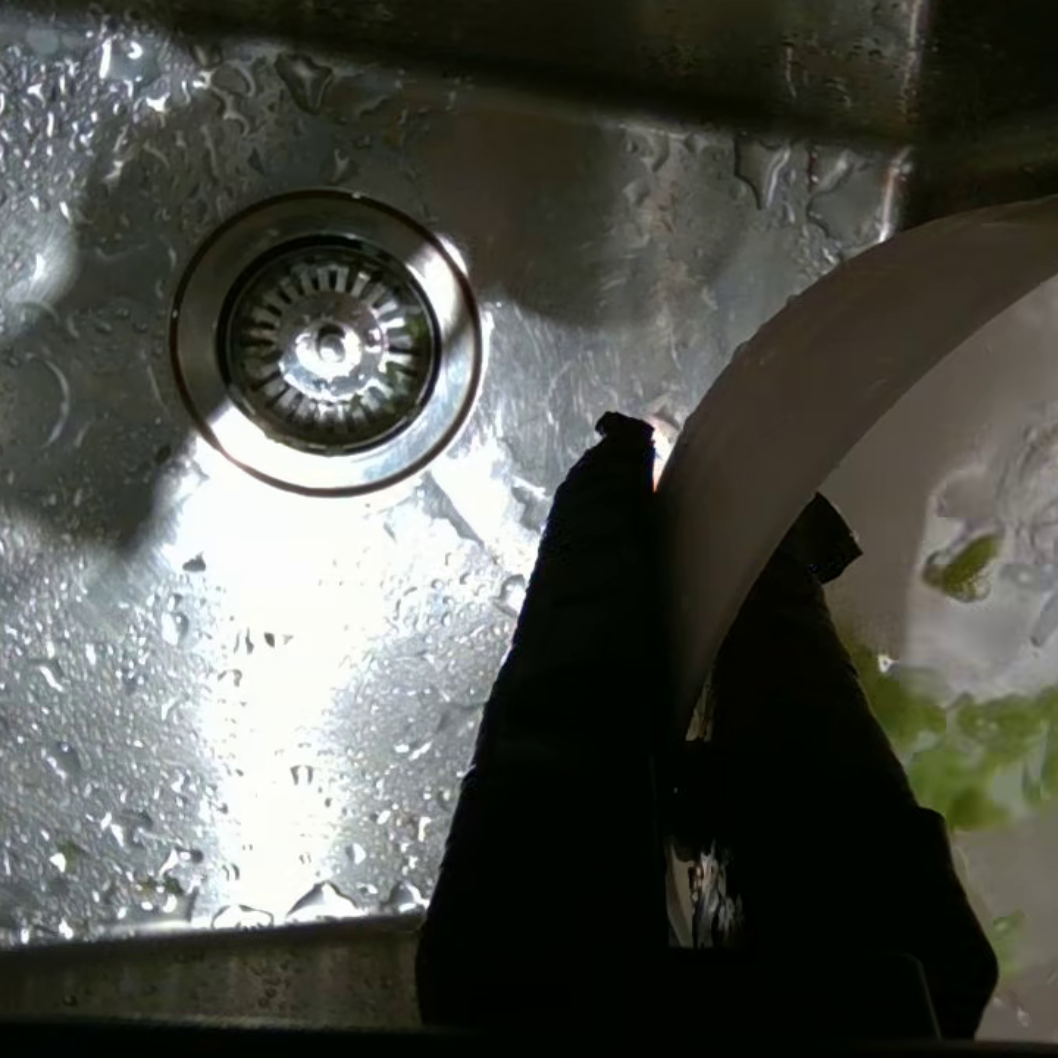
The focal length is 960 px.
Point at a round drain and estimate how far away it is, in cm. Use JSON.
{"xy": [325, 313], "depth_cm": 38.9}
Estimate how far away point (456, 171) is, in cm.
38.6
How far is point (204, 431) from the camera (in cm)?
38.8
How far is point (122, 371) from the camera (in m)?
0.373
